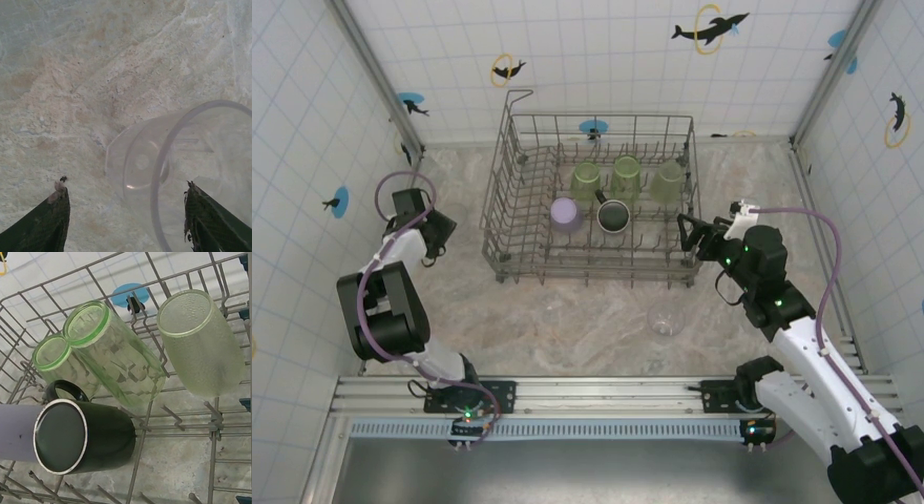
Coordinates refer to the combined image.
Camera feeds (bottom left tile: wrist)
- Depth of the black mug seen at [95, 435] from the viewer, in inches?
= 11.9
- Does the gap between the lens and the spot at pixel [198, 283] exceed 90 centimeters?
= no
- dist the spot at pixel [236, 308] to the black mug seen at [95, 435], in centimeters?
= 29.3
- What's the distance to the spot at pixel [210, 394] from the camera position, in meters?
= 0.349
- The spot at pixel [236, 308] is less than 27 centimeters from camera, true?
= no
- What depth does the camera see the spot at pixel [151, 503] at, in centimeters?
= 34.1
